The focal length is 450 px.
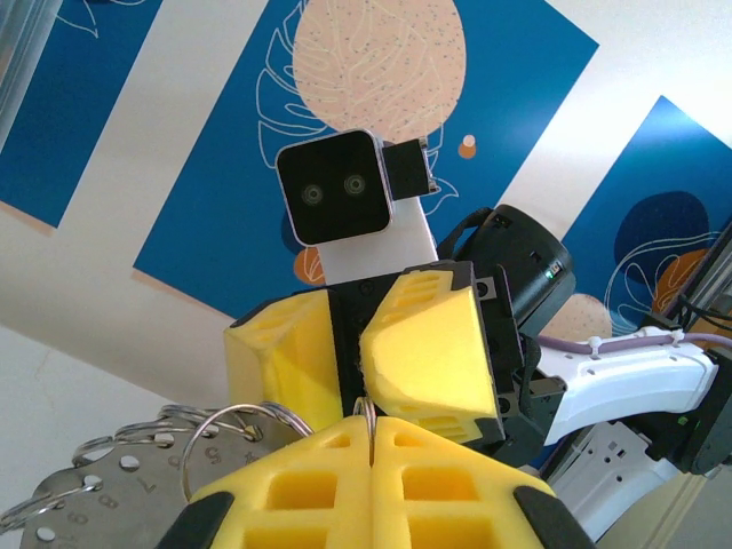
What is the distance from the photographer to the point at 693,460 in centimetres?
38.2

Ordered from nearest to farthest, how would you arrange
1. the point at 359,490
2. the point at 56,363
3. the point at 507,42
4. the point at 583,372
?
the point at 359,490, the point at 583,372, the point at 56,363, the point at 507,42

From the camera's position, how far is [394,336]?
0.344 feet

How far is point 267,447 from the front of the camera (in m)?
0.109

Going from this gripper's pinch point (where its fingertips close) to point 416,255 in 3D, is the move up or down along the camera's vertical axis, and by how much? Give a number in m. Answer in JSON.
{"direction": "up", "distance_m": 0.043}

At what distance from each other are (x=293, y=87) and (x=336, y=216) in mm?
493

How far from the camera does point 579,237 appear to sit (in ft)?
2.324

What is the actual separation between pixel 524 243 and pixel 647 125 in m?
0.584

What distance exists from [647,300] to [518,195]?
11.87 inches

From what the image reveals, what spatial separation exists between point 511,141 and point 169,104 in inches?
18.94

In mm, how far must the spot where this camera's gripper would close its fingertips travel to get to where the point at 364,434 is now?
13

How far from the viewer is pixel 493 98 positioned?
640 mm

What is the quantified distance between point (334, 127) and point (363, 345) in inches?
22.39

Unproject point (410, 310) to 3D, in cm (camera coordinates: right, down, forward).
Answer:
(1.1, 0.9, 11.5)

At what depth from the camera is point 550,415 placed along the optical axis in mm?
285

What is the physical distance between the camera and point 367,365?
0.337 ft

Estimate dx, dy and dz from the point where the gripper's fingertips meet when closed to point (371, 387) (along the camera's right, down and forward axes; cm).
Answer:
(-0.1, -0.9, 0.8)

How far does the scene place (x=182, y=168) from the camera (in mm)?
620

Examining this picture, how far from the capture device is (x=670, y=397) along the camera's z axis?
0.363 meters

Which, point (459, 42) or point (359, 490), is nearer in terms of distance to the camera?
point (359, 490)

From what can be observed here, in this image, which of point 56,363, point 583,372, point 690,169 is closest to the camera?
point 583,372

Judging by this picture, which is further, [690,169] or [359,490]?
[690,169]

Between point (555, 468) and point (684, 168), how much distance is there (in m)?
0.543

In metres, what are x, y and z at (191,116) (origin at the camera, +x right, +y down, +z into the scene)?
(-0.237, -0.213, 0.604)

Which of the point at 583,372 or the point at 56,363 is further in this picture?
the point at 56,363

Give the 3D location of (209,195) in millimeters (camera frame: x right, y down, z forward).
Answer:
(-221, -111, 633)

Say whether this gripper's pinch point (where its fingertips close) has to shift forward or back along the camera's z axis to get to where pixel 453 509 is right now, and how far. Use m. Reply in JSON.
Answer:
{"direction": "back", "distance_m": 0.034}
